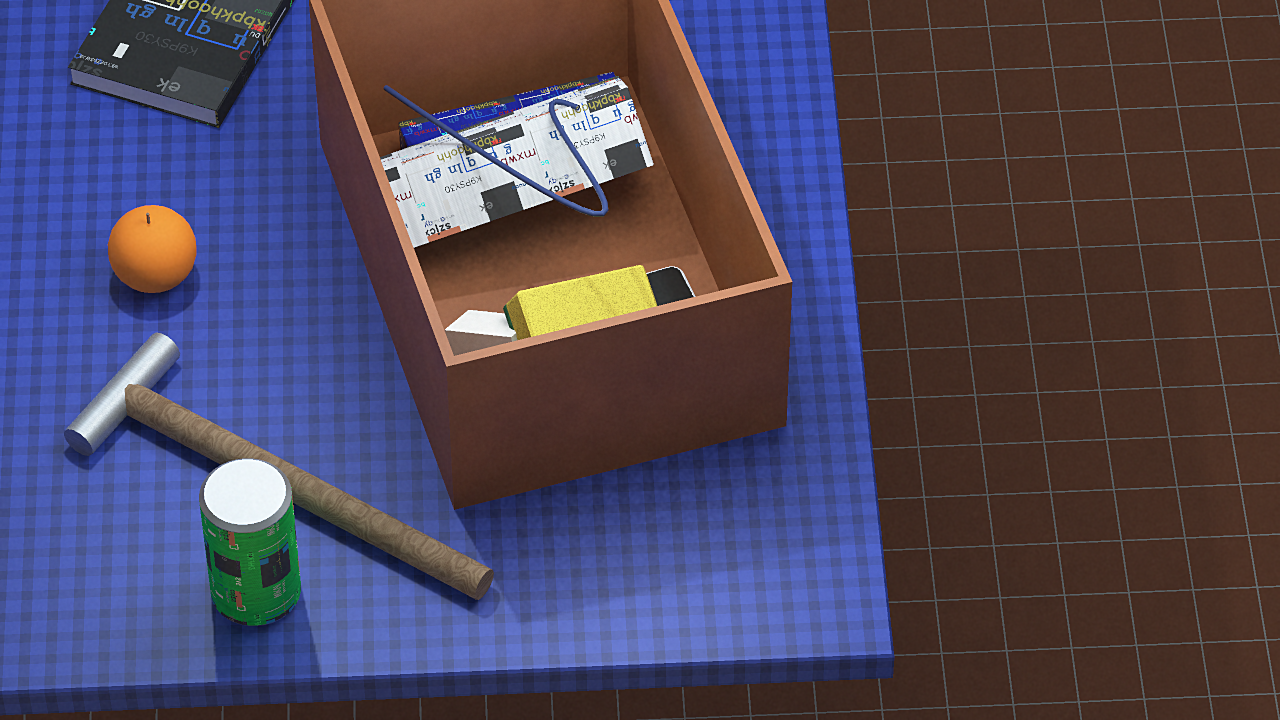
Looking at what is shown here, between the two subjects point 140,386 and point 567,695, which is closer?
point 140,386

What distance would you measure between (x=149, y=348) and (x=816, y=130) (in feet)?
1.85

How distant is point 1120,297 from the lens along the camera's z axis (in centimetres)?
444.1

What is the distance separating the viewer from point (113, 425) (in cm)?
341.6

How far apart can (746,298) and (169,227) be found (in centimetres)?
47.4

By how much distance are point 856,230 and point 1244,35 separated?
480 mm

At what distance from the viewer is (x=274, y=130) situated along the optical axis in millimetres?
3619

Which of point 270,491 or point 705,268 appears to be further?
point 705,268

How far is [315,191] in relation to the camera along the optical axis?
11.743 feet

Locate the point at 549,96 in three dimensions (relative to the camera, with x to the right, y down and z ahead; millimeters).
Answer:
(-71, -207, 3586)

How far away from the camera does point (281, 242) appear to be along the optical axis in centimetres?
354.7

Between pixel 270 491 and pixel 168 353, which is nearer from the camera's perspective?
pixel 270 491

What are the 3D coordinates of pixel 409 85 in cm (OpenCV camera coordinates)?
(-18.1, -21.5, 358.0)

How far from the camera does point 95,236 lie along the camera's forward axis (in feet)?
11.65

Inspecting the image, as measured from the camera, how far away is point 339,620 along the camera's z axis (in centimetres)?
332.2

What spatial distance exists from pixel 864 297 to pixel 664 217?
2.973 feet

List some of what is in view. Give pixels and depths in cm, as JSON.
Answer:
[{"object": "hammer", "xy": [231, 447], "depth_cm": 339.0}]

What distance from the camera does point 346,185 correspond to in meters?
3.53
